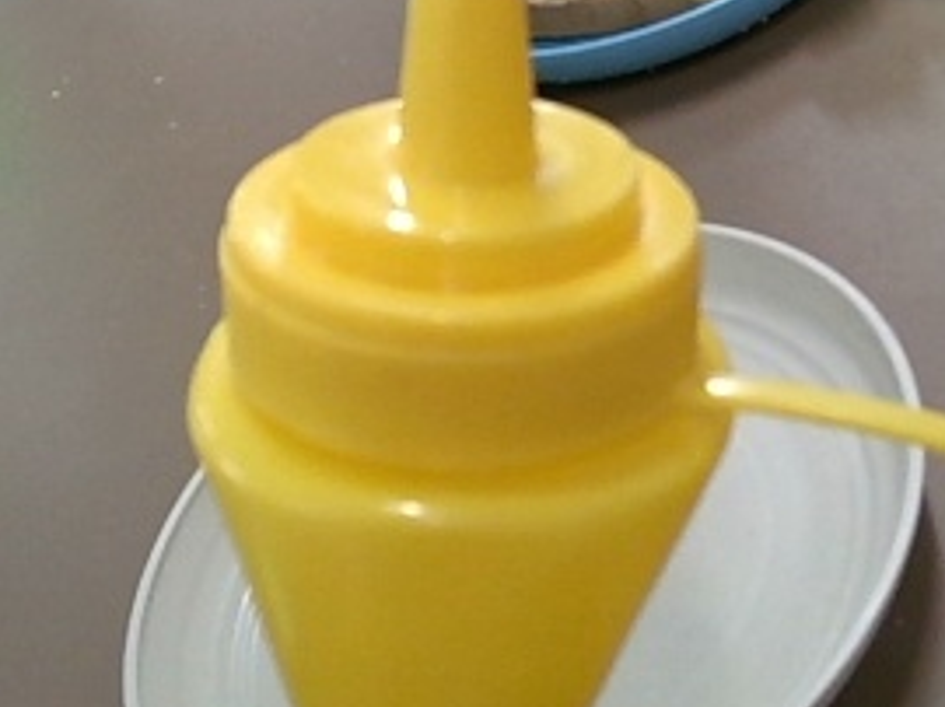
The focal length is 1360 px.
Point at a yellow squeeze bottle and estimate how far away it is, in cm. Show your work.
Position in the image: (460, 439)
Opposite edges: (216, 336), (685, 519)
Apparent size = √((685 − 216)² + (519 − 336)²) = 503 px
Actual size ≈ 3.8 cm
Distance from the camera = focal length × actual size ÷ apparent size = 1360 × 3.8 ÷ 503 = 10.3 cm
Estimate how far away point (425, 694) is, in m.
0.101
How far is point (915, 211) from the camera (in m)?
0.390
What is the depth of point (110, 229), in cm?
56.7
